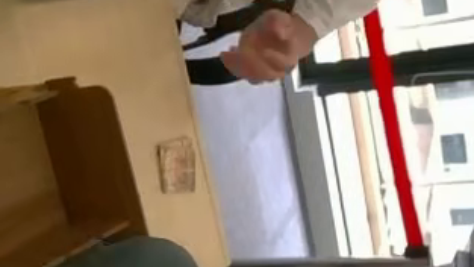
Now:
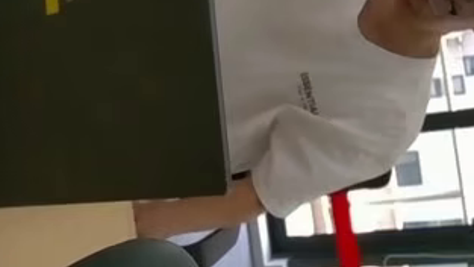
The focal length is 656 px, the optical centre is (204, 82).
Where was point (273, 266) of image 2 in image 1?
[303, 91]
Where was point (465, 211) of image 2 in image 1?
out of view
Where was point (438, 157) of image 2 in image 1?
out of view
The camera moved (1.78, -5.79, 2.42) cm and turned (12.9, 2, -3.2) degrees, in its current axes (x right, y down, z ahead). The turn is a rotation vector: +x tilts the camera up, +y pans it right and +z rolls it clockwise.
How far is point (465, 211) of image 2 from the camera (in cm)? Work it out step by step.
Match in image 1: out of view, so can't triangulate
Depth by eye ≈ 269.5 cm
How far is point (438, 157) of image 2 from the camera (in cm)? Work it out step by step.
Match in image 1: out of view, so can't triangulate
Depth by eye ≈ 271.4 cm
